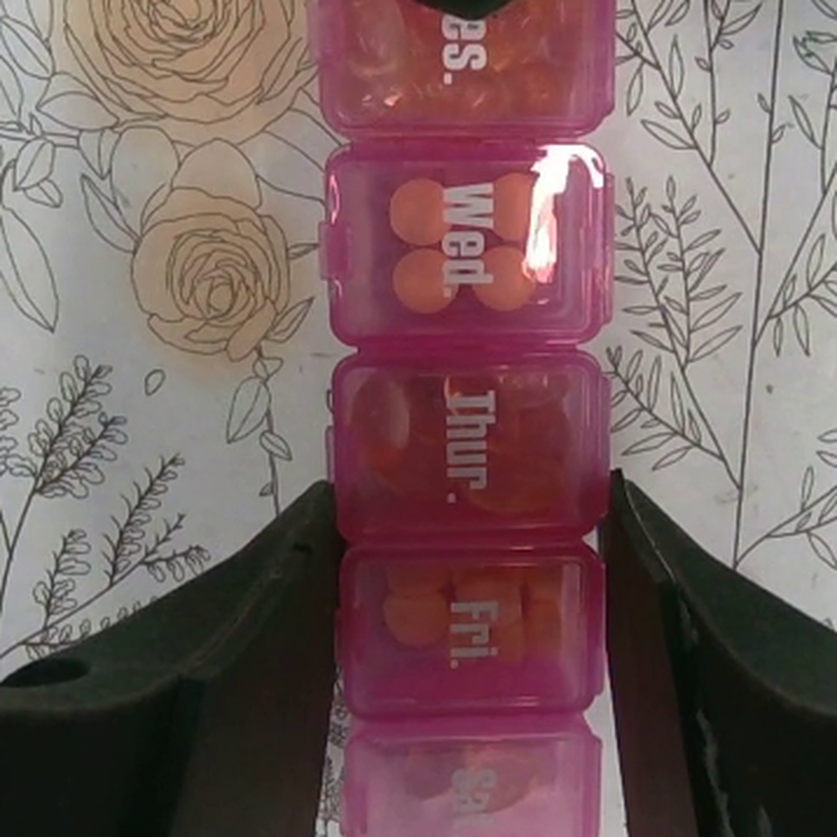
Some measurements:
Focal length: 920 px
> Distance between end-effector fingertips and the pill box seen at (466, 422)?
roughly 2.5 centimeters
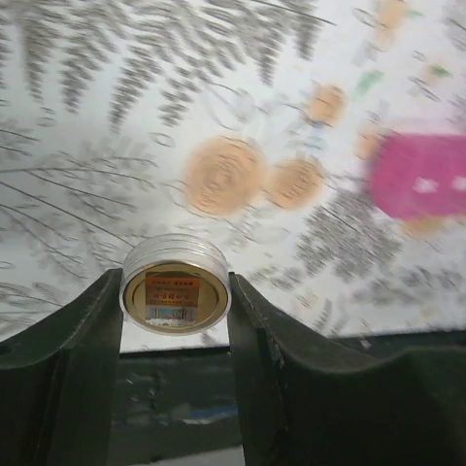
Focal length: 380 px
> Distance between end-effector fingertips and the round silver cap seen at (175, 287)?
roughly 1.9 centimeters
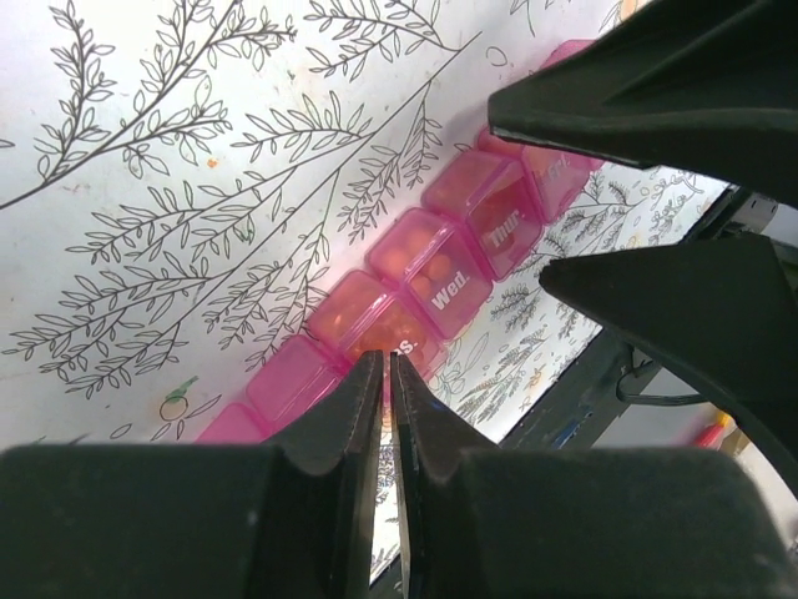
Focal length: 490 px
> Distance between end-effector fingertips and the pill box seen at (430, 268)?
roughly 3.3 centimeters
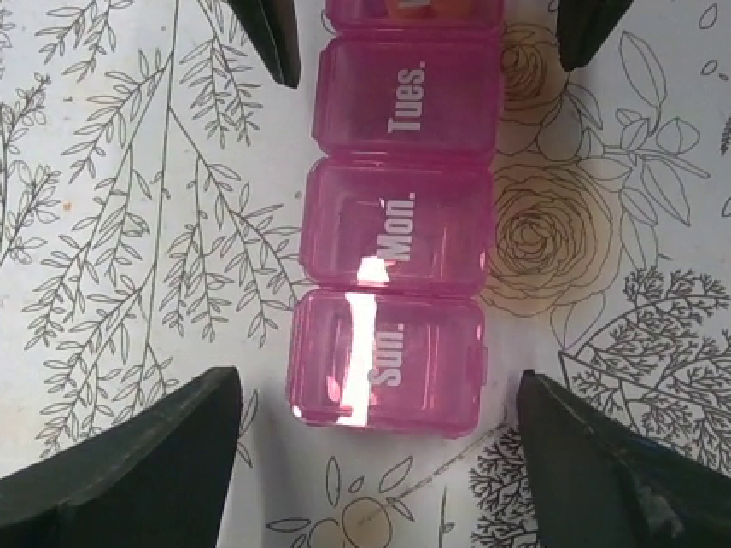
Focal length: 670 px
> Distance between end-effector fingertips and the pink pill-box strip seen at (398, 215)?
roughly 3.8 centimeters
